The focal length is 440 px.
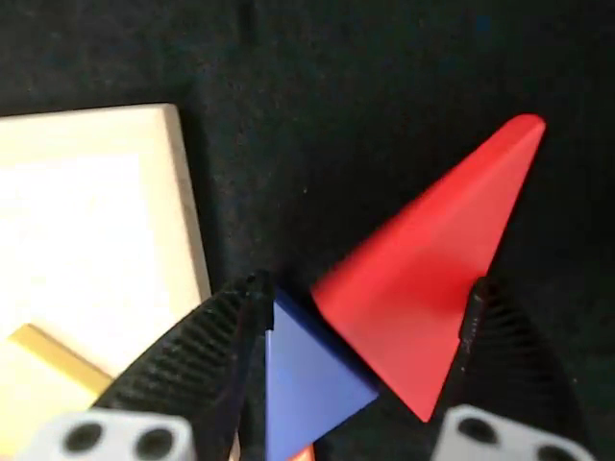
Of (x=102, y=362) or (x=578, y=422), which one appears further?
(x=102, y=362)

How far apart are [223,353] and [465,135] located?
0.077m

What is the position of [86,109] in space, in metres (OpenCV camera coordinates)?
(-0.056, -0.029, 0.113)

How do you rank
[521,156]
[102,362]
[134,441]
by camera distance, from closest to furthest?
[134,441], [521,156], [102,362]

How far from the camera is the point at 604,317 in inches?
4.80

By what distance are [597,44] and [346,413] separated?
4.58 inches

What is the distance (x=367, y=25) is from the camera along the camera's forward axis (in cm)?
10.1

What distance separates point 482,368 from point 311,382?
5.7 cm

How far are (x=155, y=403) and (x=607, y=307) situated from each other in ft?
0.391

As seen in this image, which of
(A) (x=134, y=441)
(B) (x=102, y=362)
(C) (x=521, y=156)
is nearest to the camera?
(A) (x=134, y=441)

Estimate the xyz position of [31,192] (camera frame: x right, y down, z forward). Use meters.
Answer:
(-0.075, -0.009, 0.121)

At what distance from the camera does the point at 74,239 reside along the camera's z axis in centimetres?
12.6

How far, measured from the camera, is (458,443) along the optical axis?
71 millimetres

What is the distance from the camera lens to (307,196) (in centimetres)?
11.7

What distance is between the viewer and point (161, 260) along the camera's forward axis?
12.5 cm

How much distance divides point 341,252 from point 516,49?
0.212ft

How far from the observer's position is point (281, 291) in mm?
127

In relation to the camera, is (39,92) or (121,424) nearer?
(121,424)

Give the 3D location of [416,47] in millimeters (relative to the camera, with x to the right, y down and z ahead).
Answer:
(27, -41, 101)

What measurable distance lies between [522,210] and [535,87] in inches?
1.20

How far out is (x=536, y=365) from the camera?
88 mm

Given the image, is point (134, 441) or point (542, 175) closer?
point (134, 441)

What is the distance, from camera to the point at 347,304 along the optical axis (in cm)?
11.1
